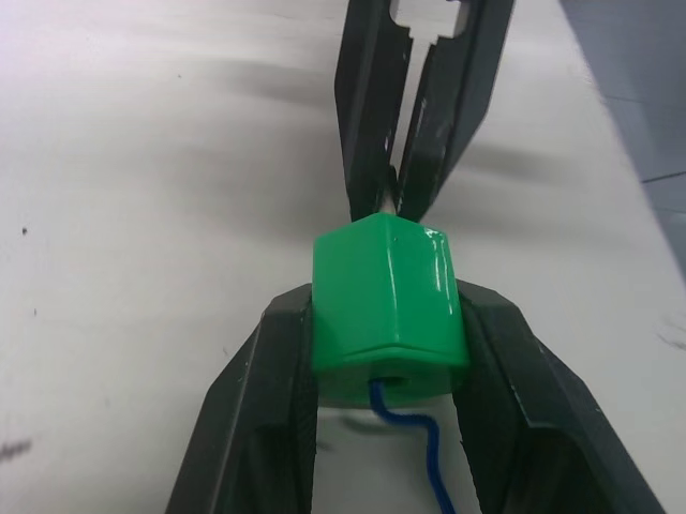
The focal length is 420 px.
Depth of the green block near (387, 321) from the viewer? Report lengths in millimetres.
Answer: The green block near (387, 321) sits about 70 millimetres away.
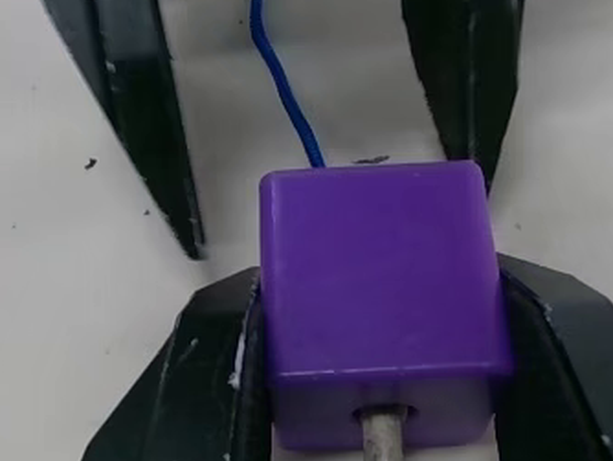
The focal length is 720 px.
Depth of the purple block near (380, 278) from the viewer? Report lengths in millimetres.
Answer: The purple block near (380, 278) sits about 82 millimetres away.
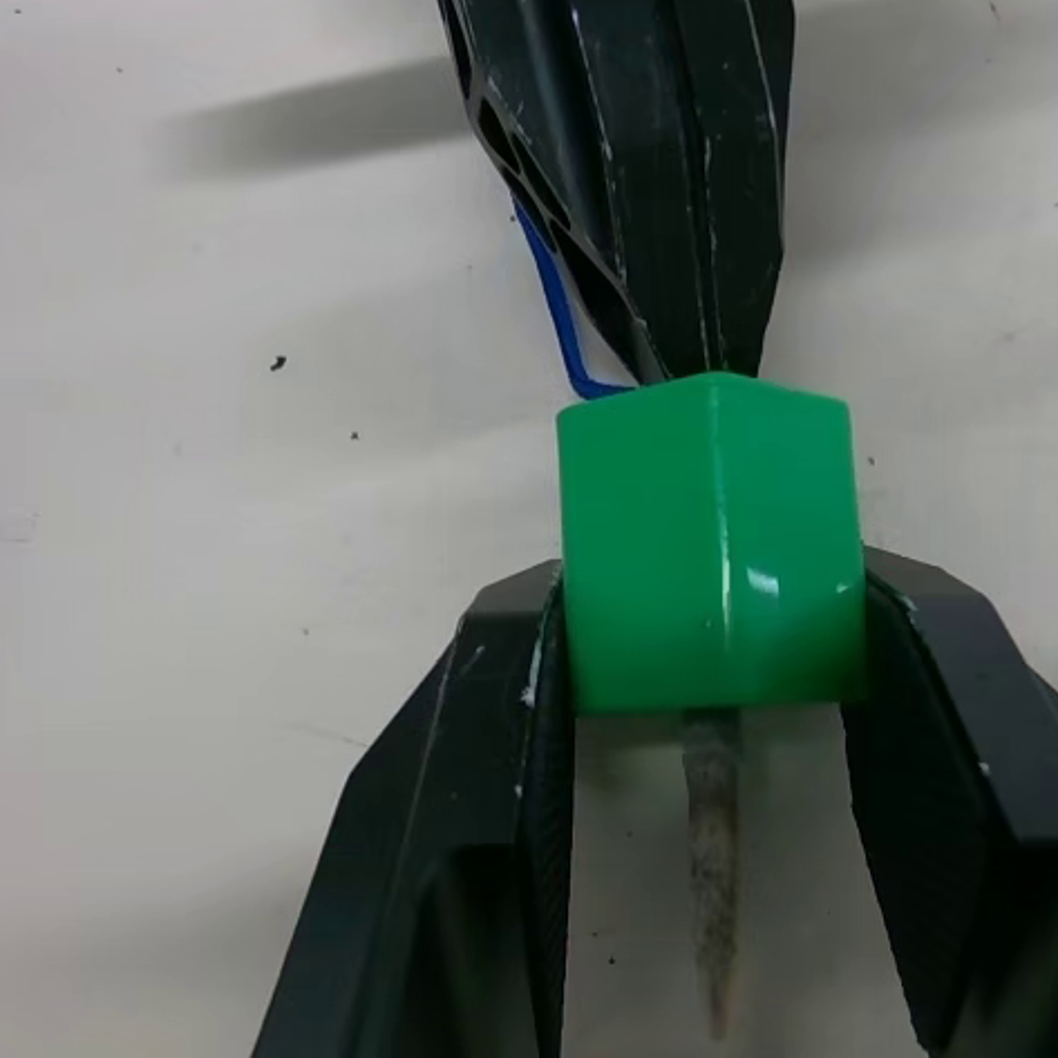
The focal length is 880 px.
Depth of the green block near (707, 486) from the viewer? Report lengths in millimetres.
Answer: The green block near (707, 486) sits about 76 millimetres away.
